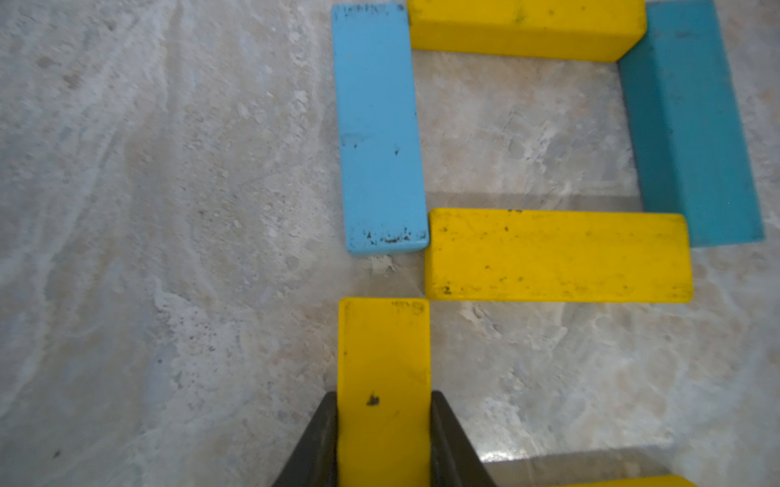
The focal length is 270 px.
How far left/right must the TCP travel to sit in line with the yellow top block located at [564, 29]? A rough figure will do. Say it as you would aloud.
Right seven centimetres
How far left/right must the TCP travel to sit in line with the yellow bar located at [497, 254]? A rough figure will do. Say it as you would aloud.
Right four centimetres
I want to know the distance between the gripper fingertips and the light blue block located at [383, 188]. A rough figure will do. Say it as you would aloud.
Seven centimetres
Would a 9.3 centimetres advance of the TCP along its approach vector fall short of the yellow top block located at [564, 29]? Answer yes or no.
No
